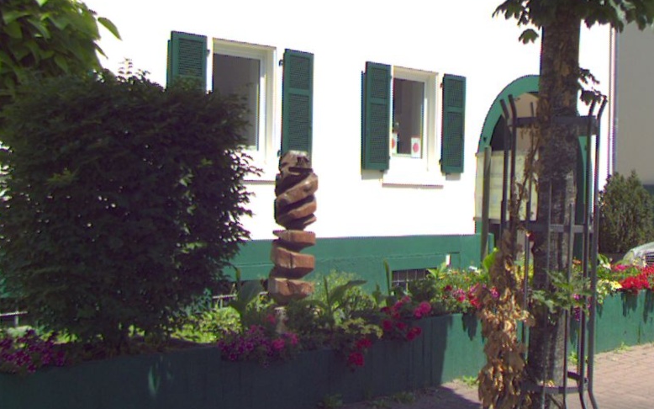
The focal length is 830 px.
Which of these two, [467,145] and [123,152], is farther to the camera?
[467,145]

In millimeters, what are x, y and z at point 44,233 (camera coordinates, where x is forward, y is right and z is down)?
(3905, -1336, 134)

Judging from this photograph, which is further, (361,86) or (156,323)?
(361,86)

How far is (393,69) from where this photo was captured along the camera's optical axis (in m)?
12.8

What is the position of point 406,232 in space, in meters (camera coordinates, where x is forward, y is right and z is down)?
(12.84, 1.21, 0.41)

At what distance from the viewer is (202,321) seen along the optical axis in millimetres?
8391

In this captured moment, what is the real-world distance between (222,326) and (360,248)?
4218 mm

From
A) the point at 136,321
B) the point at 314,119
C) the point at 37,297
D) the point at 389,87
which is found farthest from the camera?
the point at 389,87

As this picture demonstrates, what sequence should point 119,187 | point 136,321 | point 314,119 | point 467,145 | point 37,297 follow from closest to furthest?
point 37,297 → point 119,187 → point 136,321 → point 314,119 → point 467,145

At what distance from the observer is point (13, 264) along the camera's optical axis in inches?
151

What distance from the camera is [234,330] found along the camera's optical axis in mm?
8145

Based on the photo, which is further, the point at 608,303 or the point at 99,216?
the point at 608,303

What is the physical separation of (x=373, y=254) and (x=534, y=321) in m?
5.96

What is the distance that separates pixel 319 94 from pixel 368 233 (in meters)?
2.12

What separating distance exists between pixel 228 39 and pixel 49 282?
284 inches

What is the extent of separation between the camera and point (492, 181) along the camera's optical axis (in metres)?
9.68

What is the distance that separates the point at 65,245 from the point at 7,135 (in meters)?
0.63

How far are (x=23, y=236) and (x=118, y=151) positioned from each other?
58 centimetres

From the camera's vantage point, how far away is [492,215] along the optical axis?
969 cm

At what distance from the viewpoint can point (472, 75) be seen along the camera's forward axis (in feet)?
45.6

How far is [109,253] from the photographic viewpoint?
13.3 ft

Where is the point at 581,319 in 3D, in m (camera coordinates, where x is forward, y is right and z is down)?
(6.96, 2.09, 0.91)

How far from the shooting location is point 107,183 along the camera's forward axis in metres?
4.02
